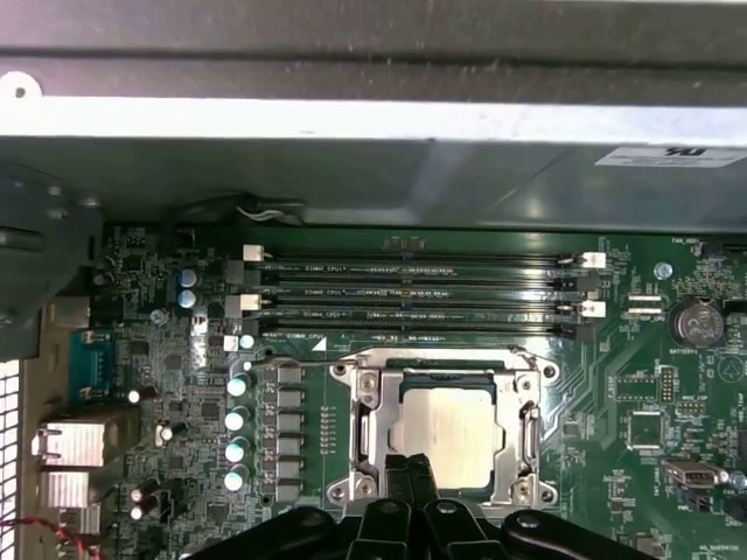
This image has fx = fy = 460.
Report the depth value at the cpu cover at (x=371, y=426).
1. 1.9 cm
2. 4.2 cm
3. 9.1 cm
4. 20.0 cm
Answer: 4
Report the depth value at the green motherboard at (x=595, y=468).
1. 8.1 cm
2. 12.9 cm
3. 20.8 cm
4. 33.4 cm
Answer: 3
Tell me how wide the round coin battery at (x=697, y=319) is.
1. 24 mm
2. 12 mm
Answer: 1
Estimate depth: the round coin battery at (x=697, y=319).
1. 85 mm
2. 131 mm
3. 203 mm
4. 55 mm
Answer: 3
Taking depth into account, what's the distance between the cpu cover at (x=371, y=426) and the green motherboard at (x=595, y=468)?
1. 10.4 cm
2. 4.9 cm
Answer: 1
